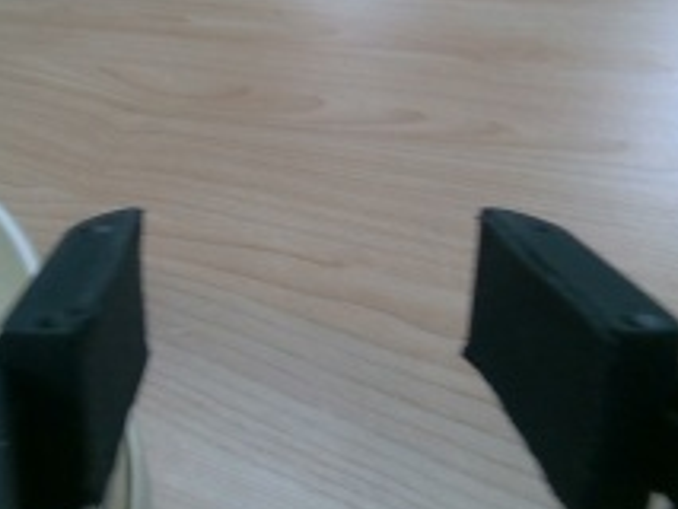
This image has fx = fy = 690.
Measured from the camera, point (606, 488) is 8 cm away.
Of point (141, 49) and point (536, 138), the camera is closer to point (536, 138).
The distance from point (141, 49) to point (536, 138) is 23 cm.
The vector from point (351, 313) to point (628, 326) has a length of 17 cm.
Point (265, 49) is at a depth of 37 cm.
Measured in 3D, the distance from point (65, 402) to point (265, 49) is 33 cm.
